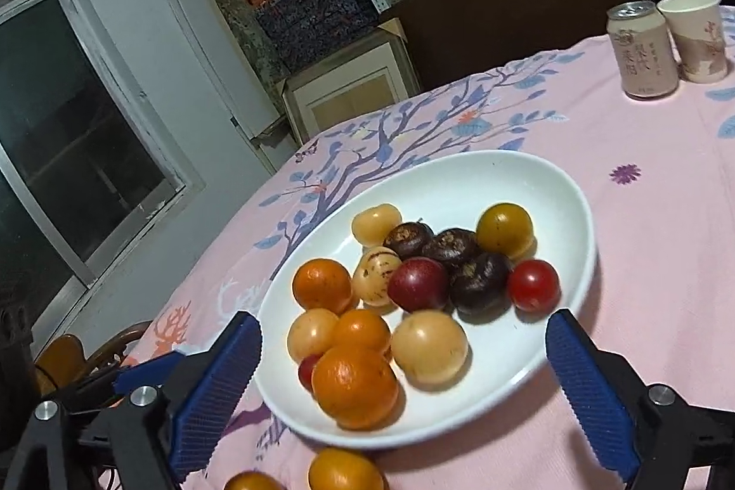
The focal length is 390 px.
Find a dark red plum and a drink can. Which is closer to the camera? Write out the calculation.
Dark red plum: at (417, 283), depth ≈ 22.9 cm
Drink can: at (642, 49), depth ≈ 30.2 cm
Depths: 22.9 < 30.2
Closer to the camera: dark red plum
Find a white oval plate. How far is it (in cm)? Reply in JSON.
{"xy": [555, 194], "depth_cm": 25.3}
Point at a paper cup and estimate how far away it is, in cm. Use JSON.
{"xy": [696, 36], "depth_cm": 27.4}
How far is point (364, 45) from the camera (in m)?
1.378
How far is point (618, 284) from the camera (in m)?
0.203
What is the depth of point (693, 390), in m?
0.128
